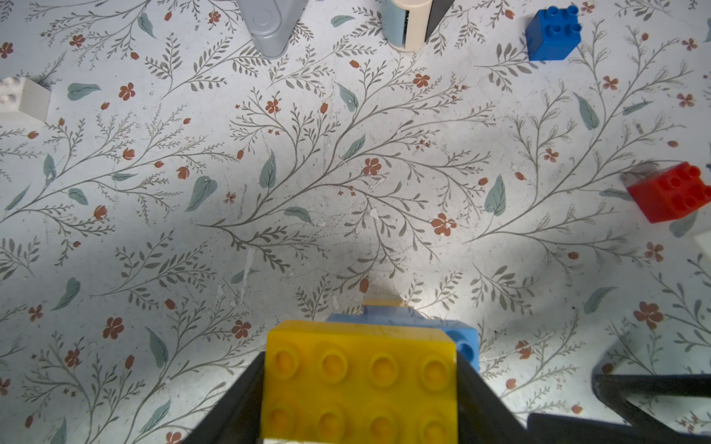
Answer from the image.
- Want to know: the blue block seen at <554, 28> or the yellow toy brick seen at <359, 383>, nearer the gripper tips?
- The yellow toy brick.
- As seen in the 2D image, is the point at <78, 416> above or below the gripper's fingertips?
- Below.
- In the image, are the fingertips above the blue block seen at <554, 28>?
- No.
